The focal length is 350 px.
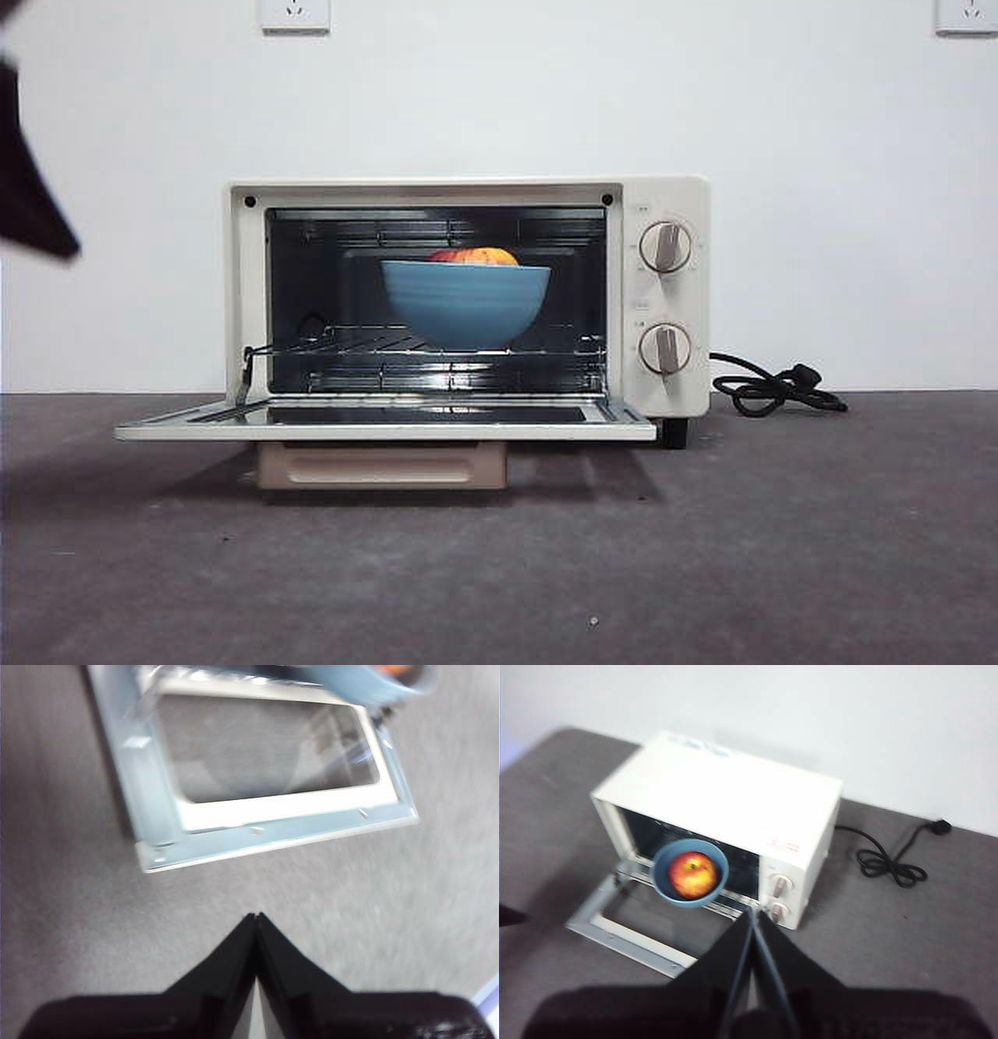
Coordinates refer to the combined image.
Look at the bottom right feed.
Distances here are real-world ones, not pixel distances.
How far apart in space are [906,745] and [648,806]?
1.710 ft

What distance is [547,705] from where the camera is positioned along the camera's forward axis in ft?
3.316

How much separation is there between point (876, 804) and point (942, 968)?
40.5 cm

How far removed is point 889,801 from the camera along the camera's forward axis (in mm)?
832

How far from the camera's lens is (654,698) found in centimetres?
85.7

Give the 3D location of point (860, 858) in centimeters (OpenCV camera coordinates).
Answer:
(21.7, 1.6, 72.3)

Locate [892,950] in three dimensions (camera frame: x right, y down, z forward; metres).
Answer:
(0.239, 0.174, 0.614)

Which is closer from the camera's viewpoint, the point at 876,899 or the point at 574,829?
the point at 876,899

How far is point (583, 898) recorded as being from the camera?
672 millimetres

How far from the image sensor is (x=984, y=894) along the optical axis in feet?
2.273

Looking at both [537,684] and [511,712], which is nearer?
[537,684]

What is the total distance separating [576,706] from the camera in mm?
973

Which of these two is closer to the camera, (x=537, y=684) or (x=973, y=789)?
(x=973, y=789)

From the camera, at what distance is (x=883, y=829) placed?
80.7 centimetres

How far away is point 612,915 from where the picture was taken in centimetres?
65.1

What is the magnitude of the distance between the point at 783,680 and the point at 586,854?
0.540 metres

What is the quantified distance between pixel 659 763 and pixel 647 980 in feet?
1.206
